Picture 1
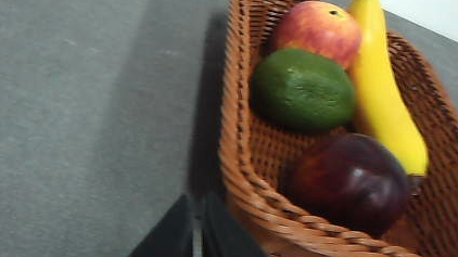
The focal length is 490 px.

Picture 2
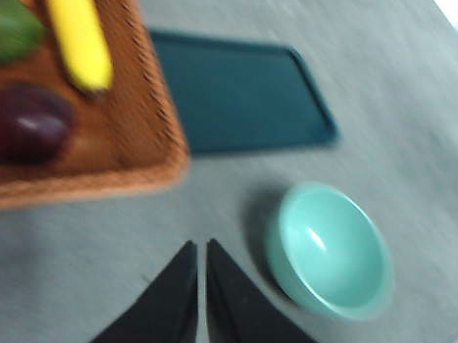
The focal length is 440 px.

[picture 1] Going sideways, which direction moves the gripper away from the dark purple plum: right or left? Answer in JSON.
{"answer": "left"}
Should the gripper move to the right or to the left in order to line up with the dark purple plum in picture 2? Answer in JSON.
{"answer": "left"}
